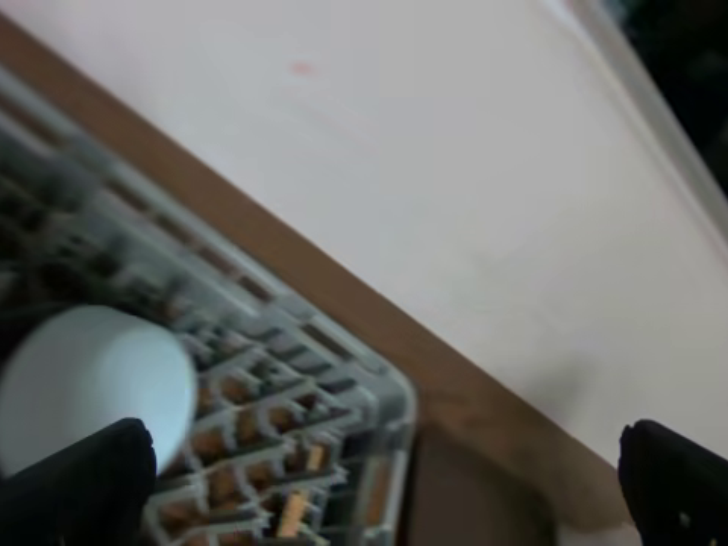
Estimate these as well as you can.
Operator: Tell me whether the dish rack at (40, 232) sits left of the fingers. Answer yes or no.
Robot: Yes
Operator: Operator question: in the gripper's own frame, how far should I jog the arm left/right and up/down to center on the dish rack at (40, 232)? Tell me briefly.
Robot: The gripper should go 259 millimeters left and 62 millimeters down.
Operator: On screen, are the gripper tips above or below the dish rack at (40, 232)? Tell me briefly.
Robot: In the picture, the gripper tips are below the dish rack at (40, 232).
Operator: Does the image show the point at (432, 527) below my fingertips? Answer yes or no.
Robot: Yes.
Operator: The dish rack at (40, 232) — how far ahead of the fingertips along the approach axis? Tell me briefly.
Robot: It's 274 millimeters.
